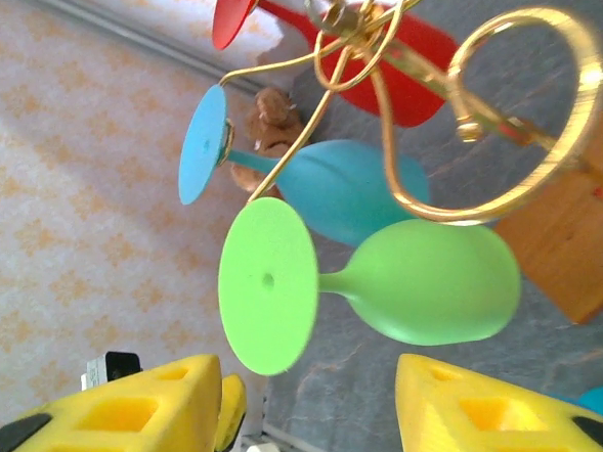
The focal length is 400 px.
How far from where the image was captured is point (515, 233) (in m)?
0.399

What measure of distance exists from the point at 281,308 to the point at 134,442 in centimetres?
10.8

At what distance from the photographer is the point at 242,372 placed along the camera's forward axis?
31.36 inches

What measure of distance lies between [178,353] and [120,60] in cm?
55.3

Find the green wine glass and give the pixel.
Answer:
(427,281)

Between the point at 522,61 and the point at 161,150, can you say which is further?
the point at 161,150

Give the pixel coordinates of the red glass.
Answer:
[419, 100]

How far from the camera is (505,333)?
410 mm

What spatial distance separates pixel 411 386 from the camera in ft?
0.264

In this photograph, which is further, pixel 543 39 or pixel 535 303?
pixel 543 39

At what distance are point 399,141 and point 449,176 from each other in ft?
0.365

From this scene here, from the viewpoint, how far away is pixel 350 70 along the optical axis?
0.919ft

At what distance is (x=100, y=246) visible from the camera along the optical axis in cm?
68.2

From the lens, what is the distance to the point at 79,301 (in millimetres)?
651

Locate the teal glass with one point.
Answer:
[345,190]

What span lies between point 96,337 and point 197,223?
0.264m

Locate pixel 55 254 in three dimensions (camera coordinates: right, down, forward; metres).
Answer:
(-0.392, 0.045, 0.641)

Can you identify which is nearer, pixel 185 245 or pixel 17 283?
pixel 17 283

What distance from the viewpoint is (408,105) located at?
0.311 metres

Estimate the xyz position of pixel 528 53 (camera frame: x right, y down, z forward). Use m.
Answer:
(0.258, -0.196, 0.443)
